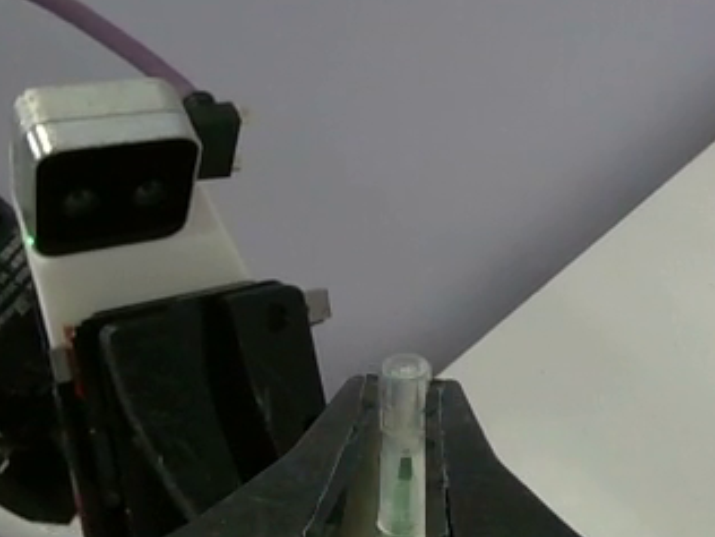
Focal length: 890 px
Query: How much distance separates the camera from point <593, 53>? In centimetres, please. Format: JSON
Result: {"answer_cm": 76.9}
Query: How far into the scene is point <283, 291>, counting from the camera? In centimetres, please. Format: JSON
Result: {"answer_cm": 24.9}
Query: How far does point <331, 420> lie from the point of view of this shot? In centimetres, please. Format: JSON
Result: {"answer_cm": 12.1}
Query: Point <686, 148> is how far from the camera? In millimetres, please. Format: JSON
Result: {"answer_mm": 820}
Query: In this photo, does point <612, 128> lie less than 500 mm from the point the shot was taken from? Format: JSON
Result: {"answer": false}
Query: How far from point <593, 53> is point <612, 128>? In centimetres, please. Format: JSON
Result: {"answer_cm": 7.1}
